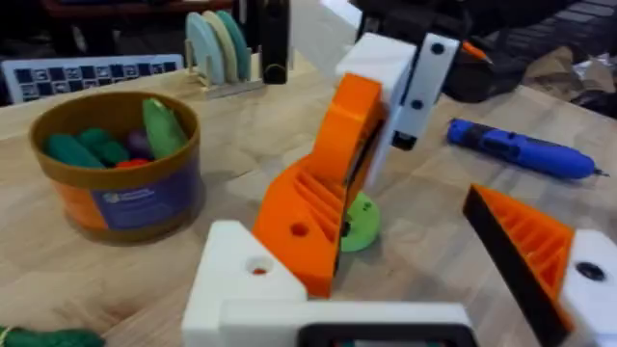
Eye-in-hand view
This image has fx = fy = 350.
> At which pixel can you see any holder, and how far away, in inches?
(232, 91), 23.8 inches
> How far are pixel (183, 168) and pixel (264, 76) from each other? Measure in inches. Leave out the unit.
4.8
